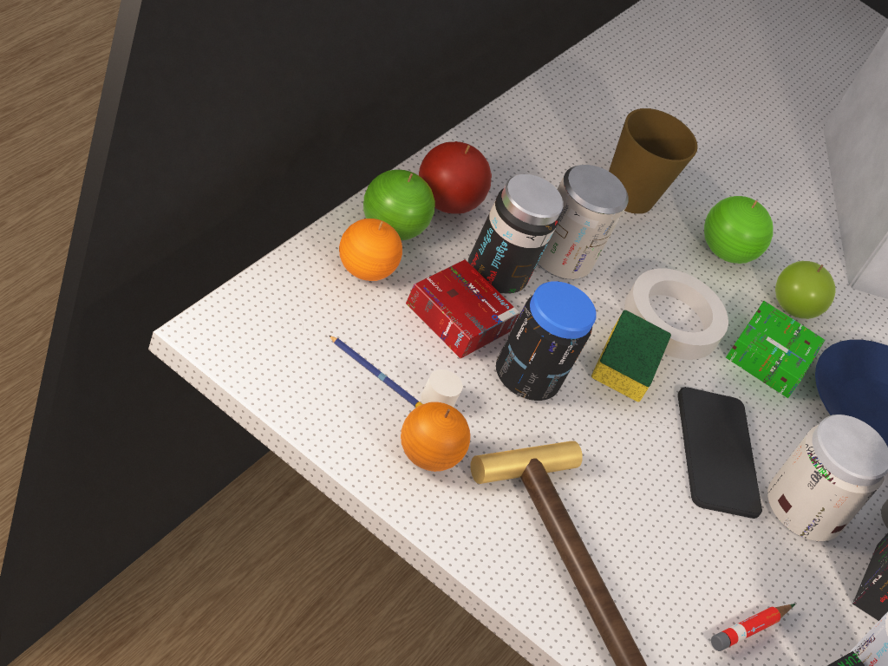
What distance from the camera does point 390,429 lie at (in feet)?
4.948

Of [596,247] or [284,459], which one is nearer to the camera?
[284,459]

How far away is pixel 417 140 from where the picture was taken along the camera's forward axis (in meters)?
2.063

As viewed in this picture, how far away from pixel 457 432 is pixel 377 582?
2.996 feet

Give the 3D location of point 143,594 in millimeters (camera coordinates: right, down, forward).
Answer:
(-414, 361, 2183)

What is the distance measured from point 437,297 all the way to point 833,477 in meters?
0.428

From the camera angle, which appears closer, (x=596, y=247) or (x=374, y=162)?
(x=596, y=247)

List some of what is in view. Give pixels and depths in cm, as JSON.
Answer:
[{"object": "cup", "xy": [645, 166], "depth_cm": 178.5}, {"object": "phone", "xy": [719, 453], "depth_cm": 161.5}]

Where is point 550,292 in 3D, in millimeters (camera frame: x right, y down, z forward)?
(103, -39, 1540)

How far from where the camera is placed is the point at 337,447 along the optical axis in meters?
1.473

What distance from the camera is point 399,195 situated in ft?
5.372

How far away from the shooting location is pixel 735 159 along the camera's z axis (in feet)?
6.519

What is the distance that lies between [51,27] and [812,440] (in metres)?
1.875

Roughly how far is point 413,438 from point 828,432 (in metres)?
0.410

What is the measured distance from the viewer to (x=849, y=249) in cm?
191.2

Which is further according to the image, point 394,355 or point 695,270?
point 695,270

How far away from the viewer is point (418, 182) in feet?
5.429

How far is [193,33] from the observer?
54.49 inches
